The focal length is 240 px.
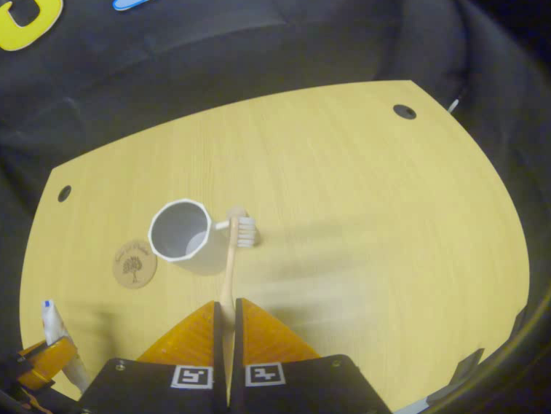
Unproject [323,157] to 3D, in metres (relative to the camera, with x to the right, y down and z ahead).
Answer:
(0.089, -0.100, 0.406)

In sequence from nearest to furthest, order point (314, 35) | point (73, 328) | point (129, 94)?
1. point (73, 328)
2. point (314, 35)
3. point (129, 94)

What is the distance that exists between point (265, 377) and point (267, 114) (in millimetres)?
524

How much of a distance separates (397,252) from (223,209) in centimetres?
28.3

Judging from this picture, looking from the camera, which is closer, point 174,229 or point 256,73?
point 174,229

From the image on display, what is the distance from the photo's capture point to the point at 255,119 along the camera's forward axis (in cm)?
48.3

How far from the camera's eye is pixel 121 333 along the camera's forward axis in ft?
0.857

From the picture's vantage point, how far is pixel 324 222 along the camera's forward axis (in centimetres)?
34.2

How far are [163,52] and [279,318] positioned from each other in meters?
0.618

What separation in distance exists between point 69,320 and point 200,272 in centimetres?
32.1

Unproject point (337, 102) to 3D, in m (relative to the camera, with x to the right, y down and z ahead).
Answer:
(0.157, -0.271, 0.486)

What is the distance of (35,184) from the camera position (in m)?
0.561

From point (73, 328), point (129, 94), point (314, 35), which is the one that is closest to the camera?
point (73, 328)

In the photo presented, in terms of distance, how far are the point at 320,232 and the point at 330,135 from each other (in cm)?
22.2

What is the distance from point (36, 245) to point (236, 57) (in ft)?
2.434

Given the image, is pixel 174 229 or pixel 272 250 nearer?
pixel 174 229

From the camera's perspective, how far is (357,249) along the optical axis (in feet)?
1.033

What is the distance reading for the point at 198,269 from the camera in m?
0.275

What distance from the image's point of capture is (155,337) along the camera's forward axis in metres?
0.263

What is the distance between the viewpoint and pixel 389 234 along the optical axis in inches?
12.56

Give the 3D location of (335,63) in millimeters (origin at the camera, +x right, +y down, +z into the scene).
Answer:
(166, -382, 450)

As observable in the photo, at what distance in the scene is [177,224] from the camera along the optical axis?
291mm

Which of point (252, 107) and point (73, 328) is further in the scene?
point (252, 107)
